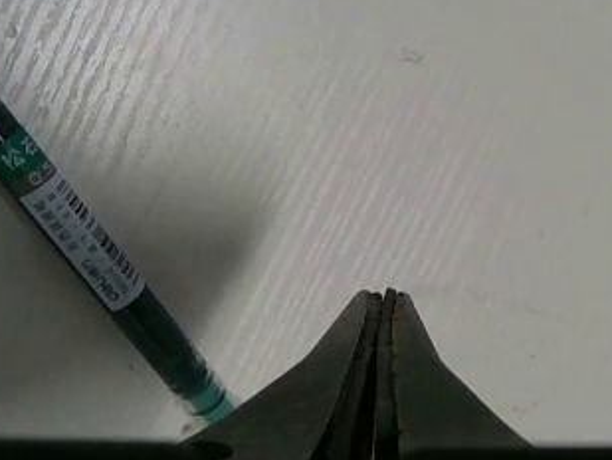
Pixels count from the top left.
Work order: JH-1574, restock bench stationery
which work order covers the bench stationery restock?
It's work order JH-1574.
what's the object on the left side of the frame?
a dark green pen
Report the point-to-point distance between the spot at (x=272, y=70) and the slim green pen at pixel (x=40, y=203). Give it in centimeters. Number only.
5.6
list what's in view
A green pen with a barcode label and dark gripper fingers over a pale, streaked surface.
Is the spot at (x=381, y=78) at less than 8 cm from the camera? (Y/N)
N
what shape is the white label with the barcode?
a long rectangle
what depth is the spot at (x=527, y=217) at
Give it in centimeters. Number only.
22.2
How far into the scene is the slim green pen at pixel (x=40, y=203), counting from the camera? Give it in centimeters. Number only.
15.1
